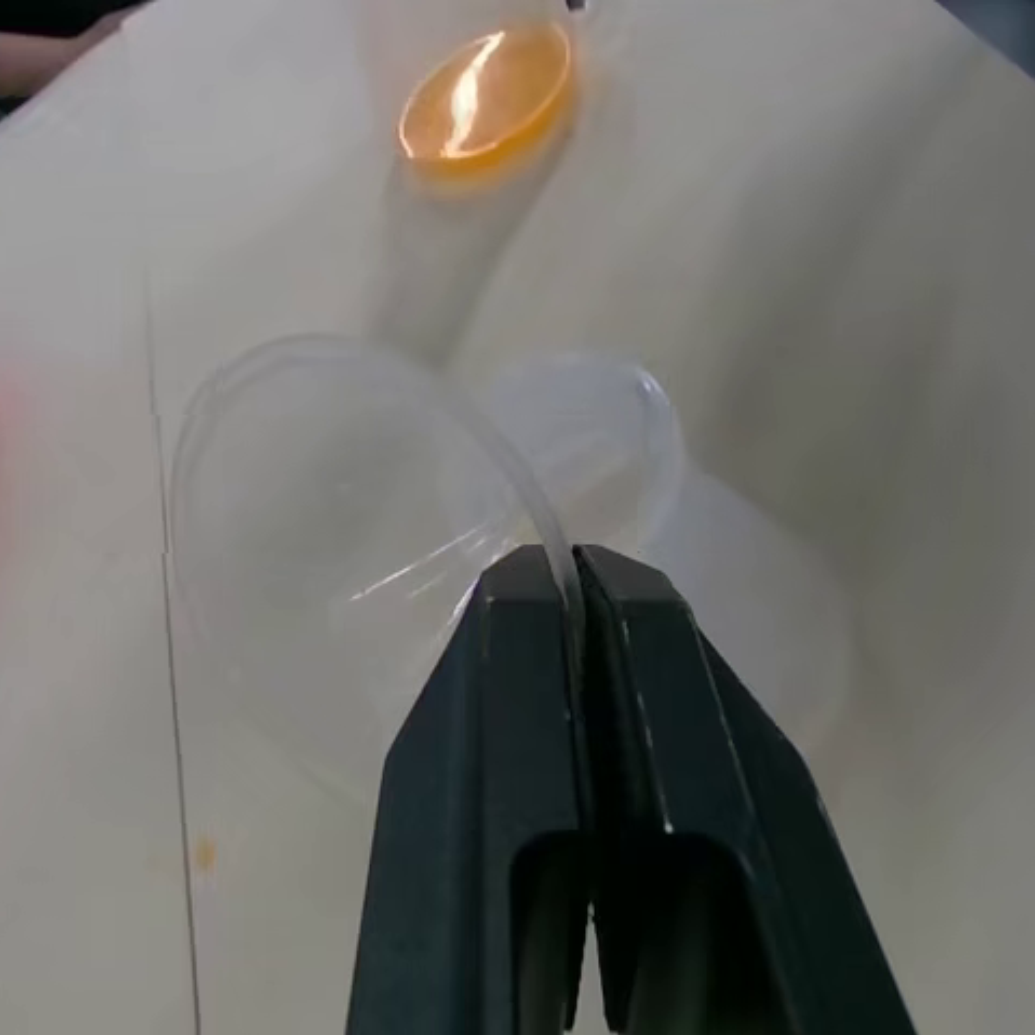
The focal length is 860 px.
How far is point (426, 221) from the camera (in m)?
0.44
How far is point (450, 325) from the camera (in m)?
0.39
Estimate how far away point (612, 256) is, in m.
0.37
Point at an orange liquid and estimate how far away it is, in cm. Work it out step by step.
Pixel: (482, 98)
Edge pixels: (410, 161), (572, 45)
Span in pixels = √((572 - 410)² + (161 - 45)²) = 199 px
Real span ≈ 9.8 cm
Distance from the camera = focal length · real span / span in pixels = 860 · 9.8 / 199 = 42.4 cm
